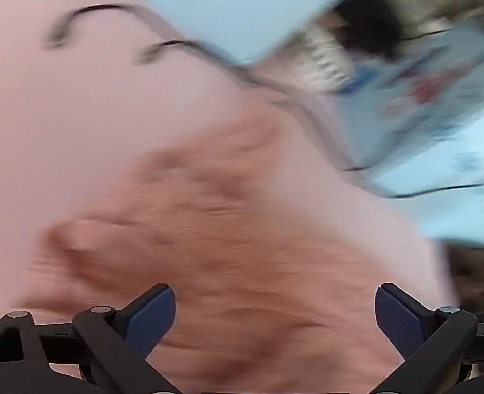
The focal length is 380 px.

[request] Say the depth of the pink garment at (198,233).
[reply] ~0.24 m.
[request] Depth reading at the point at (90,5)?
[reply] ~0.27 m.
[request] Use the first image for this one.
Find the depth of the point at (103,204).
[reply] ~0.20 m.
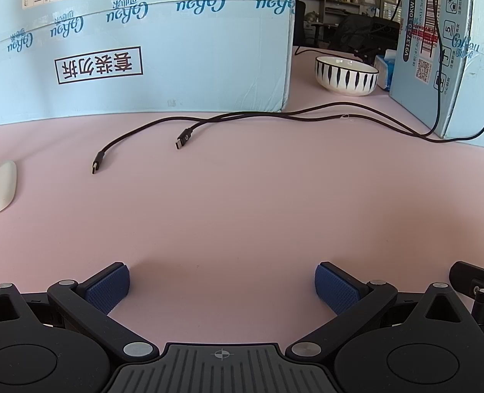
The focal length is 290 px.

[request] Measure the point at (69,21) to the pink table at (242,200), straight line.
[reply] ~0.30 m.
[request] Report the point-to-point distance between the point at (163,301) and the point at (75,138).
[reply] ~0.24 m.
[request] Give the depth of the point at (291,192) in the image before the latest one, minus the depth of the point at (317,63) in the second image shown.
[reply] -0.08 m.
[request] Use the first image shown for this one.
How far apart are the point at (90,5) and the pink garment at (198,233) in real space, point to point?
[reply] ~0.20 m.
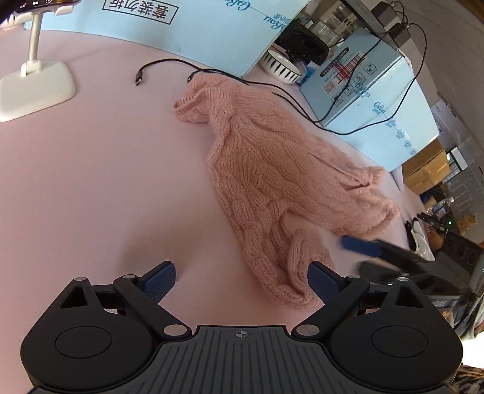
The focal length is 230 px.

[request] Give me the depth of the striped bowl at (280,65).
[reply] ~0.45 m.
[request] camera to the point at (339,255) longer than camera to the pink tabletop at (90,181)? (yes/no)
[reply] Yes.
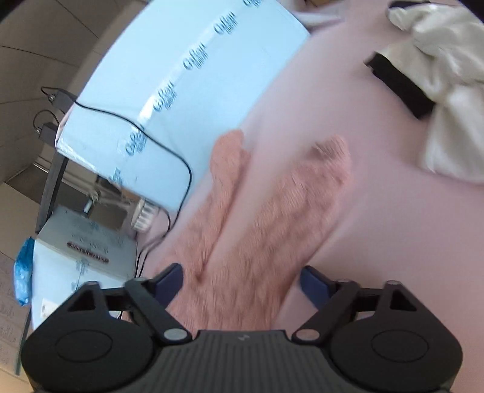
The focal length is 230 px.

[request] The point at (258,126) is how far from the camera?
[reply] ~0.32 m.
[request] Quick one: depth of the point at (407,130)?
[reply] ~0.13 m.
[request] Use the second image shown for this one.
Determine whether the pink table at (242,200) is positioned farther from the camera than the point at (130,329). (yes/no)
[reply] Yes.
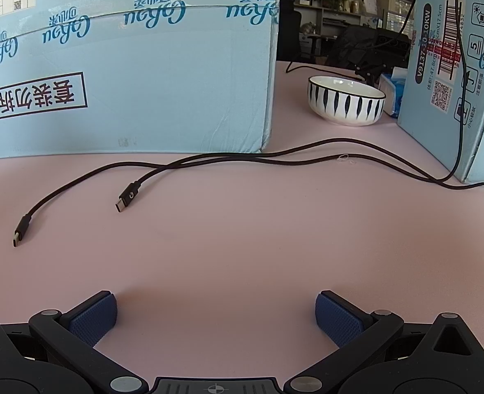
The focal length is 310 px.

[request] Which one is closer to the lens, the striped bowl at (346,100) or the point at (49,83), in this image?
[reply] The point at (49,83).
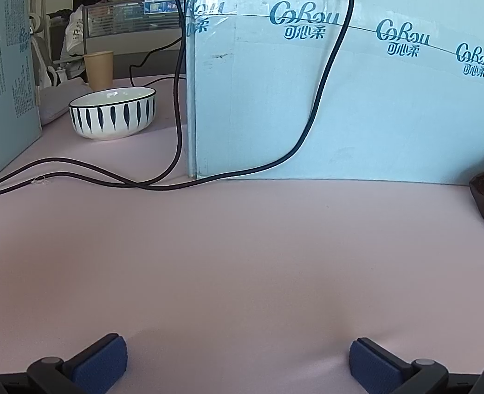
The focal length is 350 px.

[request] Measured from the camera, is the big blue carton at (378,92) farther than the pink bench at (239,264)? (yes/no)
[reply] Yes.
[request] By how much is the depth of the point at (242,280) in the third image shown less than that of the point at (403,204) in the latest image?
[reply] 0.09 m.
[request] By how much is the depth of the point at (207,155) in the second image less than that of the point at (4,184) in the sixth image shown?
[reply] 0.04 m.
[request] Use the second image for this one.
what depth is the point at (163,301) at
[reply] ~0.14 m.
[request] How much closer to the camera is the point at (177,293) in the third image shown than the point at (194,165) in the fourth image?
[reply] 0.24 m.
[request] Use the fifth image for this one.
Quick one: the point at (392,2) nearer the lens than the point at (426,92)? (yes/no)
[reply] No.
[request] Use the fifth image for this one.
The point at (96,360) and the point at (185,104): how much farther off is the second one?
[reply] ~0.20 m.
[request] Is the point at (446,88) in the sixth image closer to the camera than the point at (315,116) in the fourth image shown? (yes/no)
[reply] No.
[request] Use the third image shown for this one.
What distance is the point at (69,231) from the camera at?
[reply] ~0.12 m.
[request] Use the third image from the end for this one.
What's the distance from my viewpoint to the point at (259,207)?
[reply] ~0.23 m.
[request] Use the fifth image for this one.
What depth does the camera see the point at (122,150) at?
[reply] ~0.28 m.
